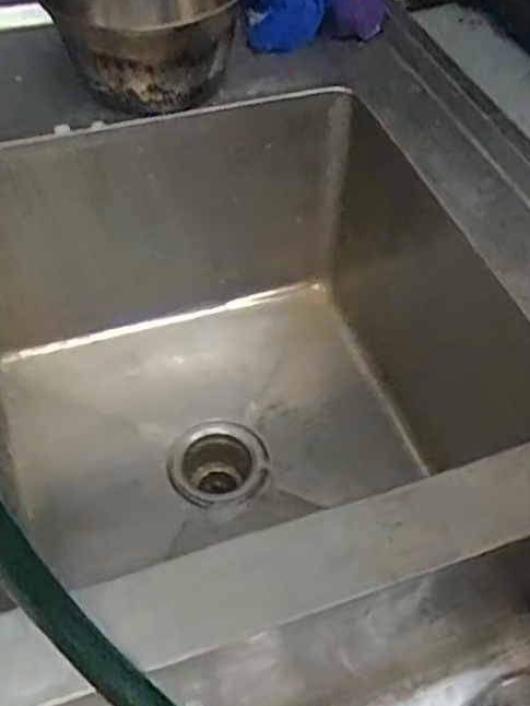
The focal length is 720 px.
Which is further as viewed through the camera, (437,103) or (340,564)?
(437,103)

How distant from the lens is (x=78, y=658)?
376 mm

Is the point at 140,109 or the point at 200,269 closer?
the point at 140,109

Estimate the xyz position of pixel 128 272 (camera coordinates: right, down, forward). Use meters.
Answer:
(-0.171, -0.101, 0.914)

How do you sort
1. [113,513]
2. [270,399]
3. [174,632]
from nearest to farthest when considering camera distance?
[174,632] < [113,513] < [270,399]

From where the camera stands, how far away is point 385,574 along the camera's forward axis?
0.435 m

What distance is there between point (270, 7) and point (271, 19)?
1.4 cm

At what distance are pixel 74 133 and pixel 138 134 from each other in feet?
0.215

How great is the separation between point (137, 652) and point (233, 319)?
22.95 inches

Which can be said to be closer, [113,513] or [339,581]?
[339,581]

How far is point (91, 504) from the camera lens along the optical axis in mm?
801

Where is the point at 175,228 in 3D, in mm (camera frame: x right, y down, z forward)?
(-109, -152, 890)

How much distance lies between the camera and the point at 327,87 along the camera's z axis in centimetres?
79.0

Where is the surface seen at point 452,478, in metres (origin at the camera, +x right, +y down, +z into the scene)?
(0.125, 0.083, 0.478)

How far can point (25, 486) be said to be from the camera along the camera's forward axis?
0.802 m

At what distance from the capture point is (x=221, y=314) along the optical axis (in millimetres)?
949

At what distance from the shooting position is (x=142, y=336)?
926 millimetres

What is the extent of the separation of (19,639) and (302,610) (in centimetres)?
16.1

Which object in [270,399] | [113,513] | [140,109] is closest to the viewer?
[140,109]

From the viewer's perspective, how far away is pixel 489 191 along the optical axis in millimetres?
701

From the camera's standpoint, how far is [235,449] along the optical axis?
2.804 ft

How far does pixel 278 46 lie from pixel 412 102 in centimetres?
16.6

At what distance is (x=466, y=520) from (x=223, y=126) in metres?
0.510
